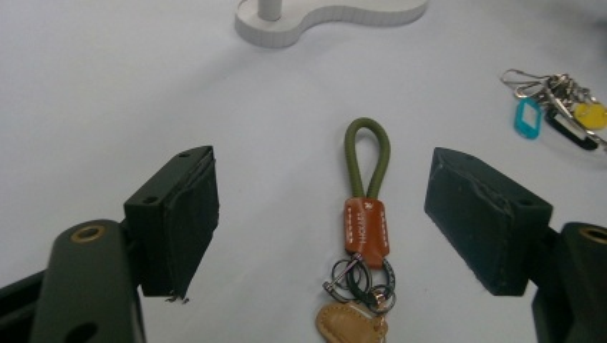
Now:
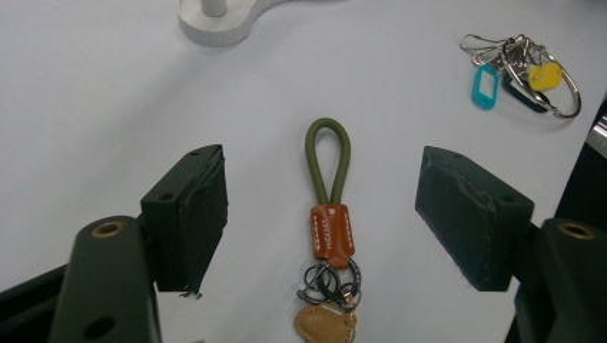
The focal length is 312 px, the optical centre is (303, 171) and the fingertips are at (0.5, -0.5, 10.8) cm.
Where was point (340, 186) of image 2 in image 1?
[377, 182]
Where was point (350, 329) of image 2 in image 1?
[379, 336]
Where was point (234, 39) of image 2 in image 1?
[283, 42]
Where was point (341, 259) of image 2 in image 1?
[375, 258]
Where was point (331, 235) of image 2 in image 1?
[366, 229]
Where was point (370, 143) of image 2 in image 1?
[408, 150]
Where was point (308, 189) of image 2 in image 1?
[343, 183]
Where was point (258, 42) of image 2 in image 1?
[305, 49]
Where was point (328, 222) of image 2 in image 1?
[363, 216]
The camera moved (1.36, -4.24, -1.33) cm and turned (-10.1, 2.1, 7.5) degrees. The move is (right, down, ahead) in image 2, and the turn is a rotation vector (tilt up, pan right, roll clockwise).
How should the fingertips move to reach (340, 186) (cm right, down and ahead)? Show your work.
Same point in image 1: (377, 182)
Lens distortion: small
With the camera's turn undone = (377, 182) rotated by (10.1, -2.1, -7.5) degrees = (363, 118)
Shift in y = 118 - 186 = -68 px
Pixels from centre = 118 - 171 = -53 px
Depth = (focal length · move down - pixels from centre · move ahead) / shift = (312 · (-4.24) - (-53) · (-1.33)) / (-68) = (-1322.88 - 70.49) / (-68) = -1393.37 / (-68) = 20.5 cm
Right of the camera = (x - centre x) · depth / focal length = (340 - 303) · 20.5 / 312 = 2.4 cm
Down from the camera = (y - centre y) · depth / focal length = (186 - 171) · 20.5 / 312 = 1.0 cm
From the fingertips = (right, down, depth) - fingertips = (2.4, 1.0, 20.5) - (0.5, -0.5, 10.8) = (1.9, 1.5, 9.7) cm
Would the fingertips close on that exact spot? no
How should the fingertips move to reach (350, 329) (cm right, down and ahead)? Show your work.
Same point in image 1: (379, 336)
Lens distortion: small
With the camera's turn undone = (379, 336) rotated by (10.1, -2.1, -7.5) degrees = (378, 261)
Shift in y = 261 - 329 = -68 px
Pixels from centre = 261 - 171 = 90 px
Depth = (focal length · move down - pixels from centre · move ahead) / shift = (312 · (-4.24) - 90 · (-1.33)) / (-68) = (-1322.88 - (-119.7)) / (-68) = -1203.18 / (-68) = 17.7 cm
Right of the camera = (x - centre x) · depth / focal length = (350 - 303) · 17.7 / 312 = 2.7 cm
Down from the camera = (y - centre y) · depth / focal length = (329 - 171) · 17.7 / 312 = 9.0 cm
From the fingertips = (right, down, depth) - fingertips = (2.7, 9.0, 17.7) - (0.5, -0.5, 10.8) = (2.2, 9.5, 6.9) cm
Would the fingertips close on that exact spot? no
